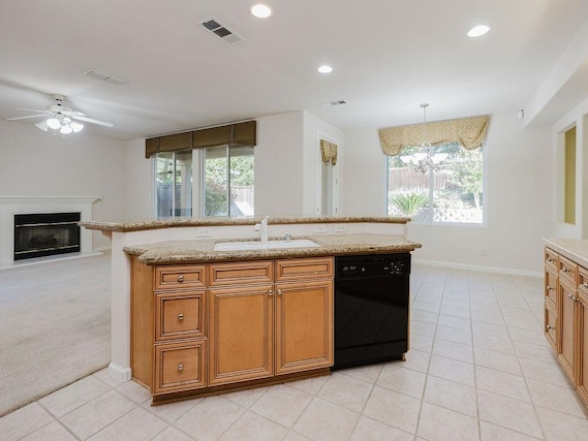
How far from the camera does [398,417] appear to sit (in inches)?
65.8

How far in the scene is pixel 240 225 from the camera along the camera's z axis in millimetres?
2474

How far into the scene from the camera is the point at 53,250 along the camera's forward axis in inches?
248

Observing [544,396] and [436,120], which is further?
[436,120]

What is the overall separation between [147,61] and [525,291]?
539cm

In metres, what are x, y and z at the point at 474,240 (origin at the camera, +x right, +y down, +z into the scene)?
(3.16, 0.34, 5.14)

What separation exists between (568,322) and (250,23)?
3.20 m

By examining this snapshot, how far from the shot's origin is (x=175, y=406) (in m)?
1.80

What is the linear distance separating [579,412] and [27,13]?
4.69 metres

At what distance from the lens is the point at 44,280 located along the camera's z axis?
463 centimetres

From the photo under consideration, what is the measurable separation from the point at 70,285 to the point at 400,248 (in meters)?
4.55

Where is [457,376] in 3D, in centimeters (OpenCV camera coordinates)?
(114, 109, 206)

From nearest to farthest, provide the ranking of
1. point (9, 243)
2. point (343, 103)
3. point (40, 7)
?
point (40, 7) < point (343, 103) < point (9, 243)

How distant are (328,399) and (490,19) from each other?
121 inches

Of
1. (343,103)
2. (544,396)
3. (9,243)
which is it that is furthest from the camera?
(9,243)

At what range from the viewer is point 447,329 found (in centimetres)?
281

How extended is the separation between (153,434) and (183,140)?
5.77 m

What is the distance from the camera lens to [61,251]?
6.42 m

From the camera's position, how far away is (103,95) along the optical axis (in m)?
4.29

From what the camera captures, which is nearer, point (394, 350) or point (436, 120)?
point (394, 350)

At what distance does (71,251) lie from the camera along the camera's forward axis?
6.58 metres

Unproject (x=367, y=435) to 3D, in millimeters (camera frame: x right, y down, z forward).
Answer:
(383, 1115, 1548)

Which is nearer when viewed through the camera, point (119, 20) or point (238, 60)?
point (119, 20)
